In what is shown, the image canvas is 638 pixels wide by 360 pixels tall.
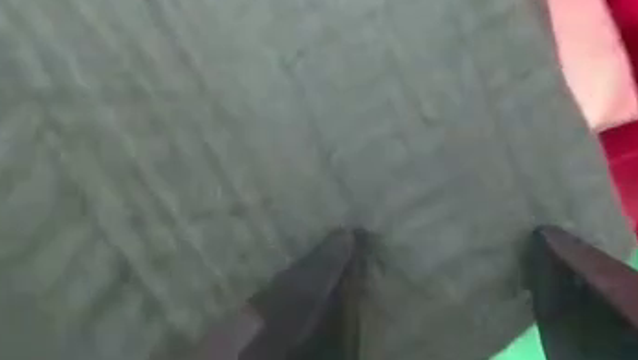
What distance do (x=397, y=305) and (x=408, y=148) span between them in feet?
0.09

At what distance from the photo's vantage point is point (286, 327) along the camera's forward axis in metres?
0.07

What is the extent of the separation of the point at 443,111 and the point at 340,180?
0.92 inches

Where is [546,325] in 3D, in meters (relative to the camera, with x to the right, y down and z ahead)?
(0.037, 0.024, 0.095)

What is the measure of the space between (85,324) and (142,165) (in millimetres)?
28

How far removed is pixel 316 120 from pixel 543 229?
44 mm

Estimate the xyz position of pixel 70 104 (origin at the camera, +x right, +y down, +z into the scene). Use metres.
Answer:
(-0.042, -0.013, 0.105)

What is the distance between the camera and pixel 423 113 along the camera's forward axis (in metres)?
0.11

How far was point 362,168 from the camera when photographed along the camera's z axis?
10.9cm

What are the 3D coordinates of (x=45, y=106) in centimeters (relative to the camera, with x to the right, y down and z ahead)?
(-4.6, -1.2, 10.5)

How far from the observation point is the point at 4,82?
106 millimetres

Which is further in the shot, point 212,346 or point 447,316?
point 447,316

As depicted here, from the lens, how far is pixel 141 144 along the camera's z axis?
4.17 inches

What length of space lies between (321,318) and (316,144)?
0.140ft

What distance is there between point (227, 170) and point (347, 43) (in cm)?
3.2

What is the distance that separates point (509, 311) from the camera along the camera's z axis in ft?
0.36

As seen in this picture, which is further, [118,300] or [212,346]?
[118,300]

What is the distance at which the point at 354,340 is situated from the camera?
94mm

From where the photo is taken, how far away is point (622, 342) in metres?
0.07

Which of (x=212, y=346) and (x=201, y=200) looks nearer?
(x=212, y=346)

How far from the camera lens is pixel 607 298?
74 mm
